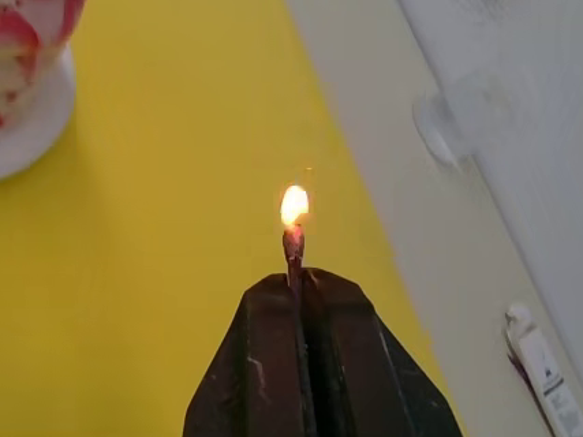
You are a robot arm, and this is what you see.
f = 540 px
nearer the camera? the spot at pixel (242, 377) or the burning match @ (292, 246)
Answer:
spot at pixel (242, 377)
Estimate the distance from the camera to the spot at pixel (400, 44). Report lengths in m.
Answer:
0.586
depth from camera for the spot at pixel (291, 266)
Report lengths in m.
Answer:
0.096
